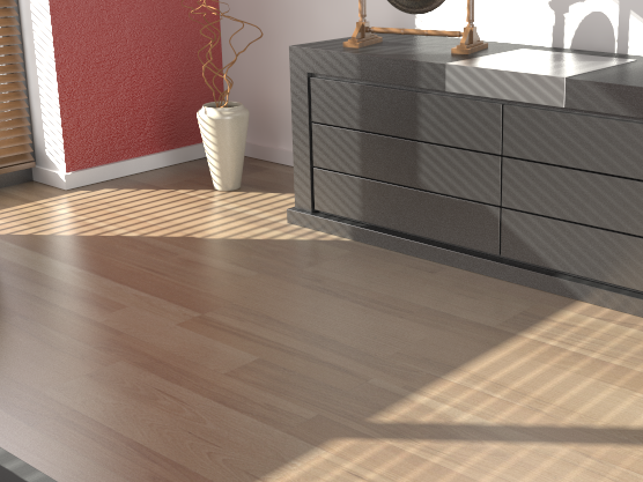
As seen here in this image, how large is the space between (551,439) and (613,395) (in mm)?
251

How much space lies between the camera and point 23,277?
3109 millimetres

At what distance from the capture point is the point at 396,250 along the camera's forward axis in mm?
3216

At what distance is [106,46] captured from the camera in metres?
4.05

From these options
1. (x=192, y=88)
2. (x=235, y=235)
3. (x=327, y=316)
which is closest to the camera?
(x=327, y=316)

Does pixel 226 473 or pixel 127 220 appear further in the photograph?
pixel 127 220

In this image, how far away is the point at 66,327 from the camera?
274 cm

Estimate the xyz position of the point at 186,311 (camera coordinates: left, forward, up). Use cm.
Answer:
(36, 281, -19)

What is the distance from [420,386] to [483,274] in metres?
0.75

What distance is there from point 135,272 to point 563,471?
158 centimetres

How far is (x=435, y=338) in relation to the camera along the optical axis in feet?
8.46

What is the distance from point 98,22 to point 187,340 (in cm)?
183

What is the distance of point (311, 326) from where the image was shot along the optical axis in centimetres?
268

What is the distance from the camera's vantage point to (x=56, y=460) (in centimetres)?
210

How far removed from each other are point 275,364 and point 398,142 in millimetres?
947

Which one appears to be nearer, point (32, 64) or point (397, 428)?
point (397, 428)

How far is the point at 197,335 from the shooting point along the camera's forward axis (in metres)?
2.65

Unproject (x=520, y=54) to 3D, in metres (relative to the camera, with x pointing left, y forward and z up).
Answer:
(-0.60, 3.06, 0.57)

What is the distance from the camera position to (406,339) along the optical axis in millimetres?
2577

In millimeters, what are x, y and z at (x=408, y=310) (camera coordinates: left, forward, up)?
(-235, 2757, -186)

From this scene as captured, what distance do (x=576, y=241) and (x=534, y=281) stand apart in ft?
0.60

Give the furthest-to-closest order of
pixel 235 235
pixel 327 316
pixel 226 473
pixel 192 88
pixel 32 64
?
pixel 192 88
pixel 32 64
pixel 235 235
pixel 327 316
pixel 226 473

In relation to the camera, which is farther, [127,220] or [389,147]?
[127,220]
